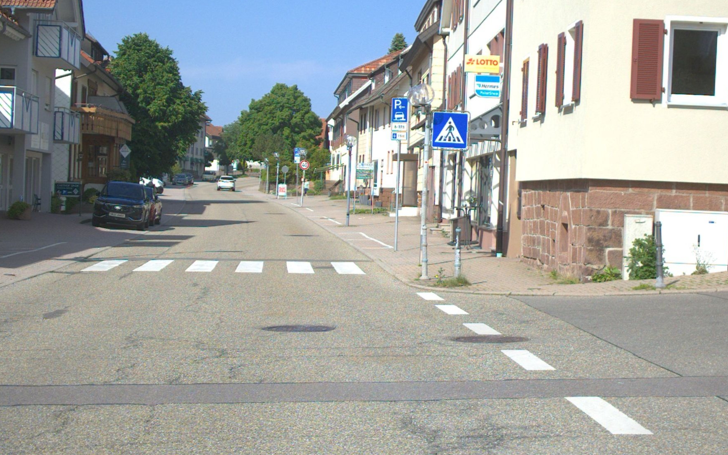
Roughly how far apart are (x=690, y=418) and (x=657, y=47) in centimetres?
1372

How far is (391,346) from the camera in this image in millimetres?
13824

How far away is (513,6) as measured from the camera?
113ft

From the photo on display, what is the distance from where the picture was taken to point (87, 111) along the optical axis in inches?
2346

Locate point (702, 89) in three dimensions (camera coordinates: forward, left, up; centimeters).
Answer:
(2666, -636, 259)

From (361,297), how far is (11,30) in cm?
3247

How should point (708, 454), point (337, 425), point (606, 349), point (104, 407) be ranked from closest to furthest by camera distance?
1. point (708, 454)
2. point (337, 425)
3. point (104, 407)
4. point (606, 349)

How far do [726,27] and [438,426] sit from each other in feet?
49.5

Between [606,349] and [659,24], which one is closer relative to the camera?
[606,349]

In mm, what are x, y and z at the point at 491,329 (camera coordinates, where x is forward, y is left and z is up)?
(15477, -1388, -1107)

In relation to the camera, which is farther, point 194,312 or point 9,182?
point 9,182

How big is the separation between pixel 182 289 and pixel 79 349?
827 centimetres

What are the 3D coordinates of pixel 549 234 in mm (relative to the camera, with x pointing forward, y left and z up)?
(28392, -3710, -143)

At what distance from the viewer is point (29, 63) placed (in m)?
49.7

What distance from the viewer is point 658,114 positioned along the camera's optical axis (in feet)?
73.3

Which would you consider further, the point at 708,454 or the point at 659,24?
the point at 659,24

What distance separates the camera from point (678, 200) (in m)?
22.5

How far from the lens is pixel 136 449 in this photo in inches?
326

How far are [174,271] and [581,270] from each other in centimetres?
766

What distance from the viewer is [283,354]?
13.1 m

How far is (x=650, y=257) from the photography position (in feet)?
72.8

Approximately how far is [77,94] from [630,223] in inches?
1887

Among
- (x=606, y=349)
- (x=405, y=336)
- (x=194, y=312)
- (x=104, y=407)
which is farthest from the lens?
(x=194, y=312)
